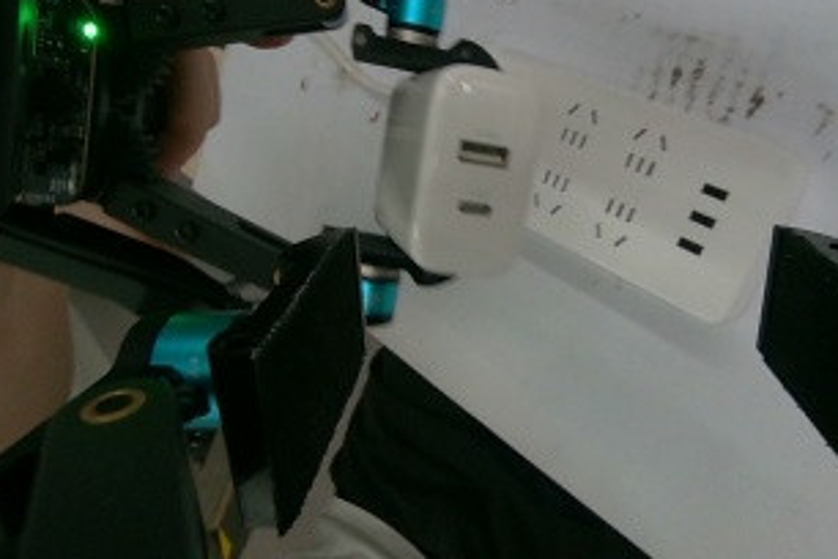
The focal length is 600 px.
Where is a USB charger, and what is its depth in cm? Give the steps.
Location: (464, 132)
Opposite edges: (443, 273), (473, 67)
Size in the image = sqrt((473 - 443)^2 + (273 - 67)^2) = 208 px
True size ≈ 5.3 cm
Depth = focal length * true size / size in the image = 600 * 5.3 / 208 = 15.3 cm
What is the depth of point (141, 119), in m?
0.144
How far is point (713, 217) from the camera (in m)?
0.280
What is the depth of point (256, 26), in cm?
14.6
